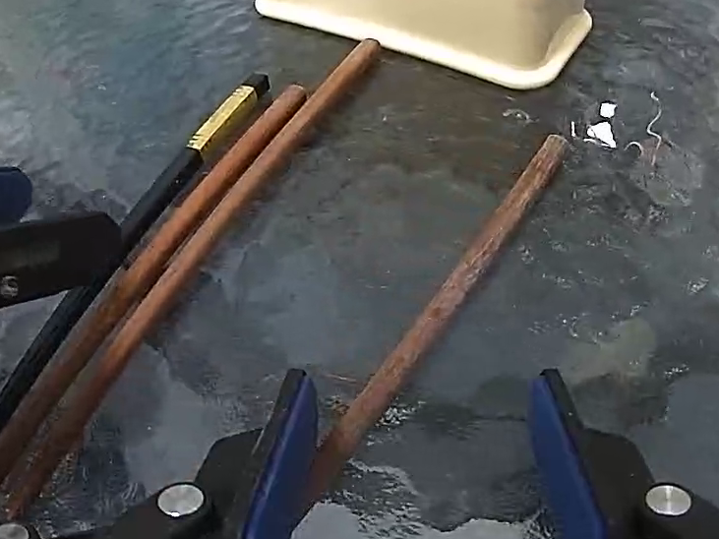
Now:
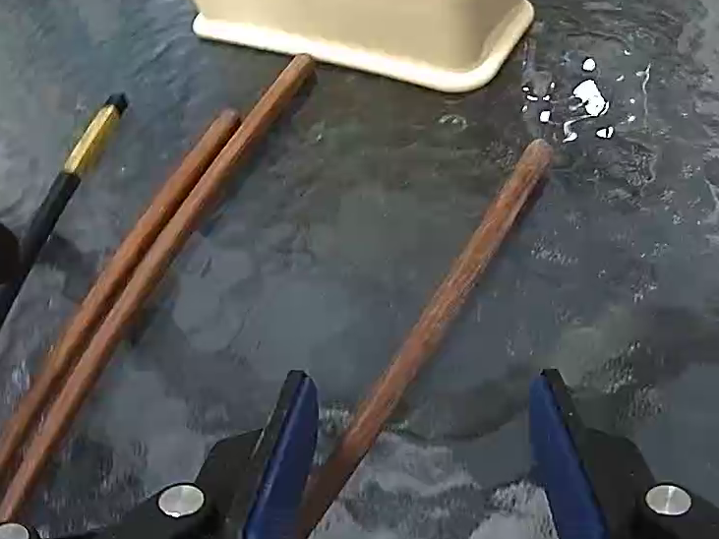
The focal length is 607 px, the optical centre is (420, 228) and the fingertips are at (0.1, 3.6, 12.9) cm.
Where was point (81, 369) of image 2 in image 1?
[118, 342]
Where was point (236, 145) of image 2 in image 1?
[300, 121]
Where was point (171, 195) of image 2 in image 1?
[232, 164]
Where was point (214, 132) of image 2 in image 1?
[279, 106]
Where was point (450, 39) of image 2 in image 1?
[520, 37]
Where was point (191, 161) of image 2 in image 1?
[254, 132]
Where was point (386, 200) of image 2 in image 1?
[450, 185]
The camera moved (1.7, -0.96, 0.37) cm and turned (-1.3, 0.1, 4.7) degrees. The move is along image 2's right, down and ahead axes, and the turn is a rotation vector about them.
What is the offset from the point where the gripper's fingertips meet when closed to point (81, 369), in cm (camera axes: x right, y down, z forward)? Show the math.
Same point in image 1: (118, 342)
Lens distortion: too large to triangulate
Depth by eye ≈ 13.5 cm
Right of the camera ≈ -8.7 cm
Down from the camera ≈ 3.6 cm
From the fingertips = (right, down, depth) − fingertips = (-8.7, 3.6, 13.5) − (0.1, 3.6, 12.9) = (-8.8, 0.0, 0.6) cm
Between the fingers? no
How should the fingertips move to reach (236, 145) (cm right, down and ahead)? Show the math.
Same point in image 1: (300, 121)
Lens distortion: too large to triangulate
Depth by eye ≈ 18.0 cm
Right of the camera ≈ -5.7 cm
Down from the camera ≈ -2.6 cm
From the fingertips = (right, down, depth) − fingertips = (-5.7, -2.6, 18.0) − (0.1, 3.6, 12.9) = (-5.8, -6.2, 5.1) cm
Between the fingers? no
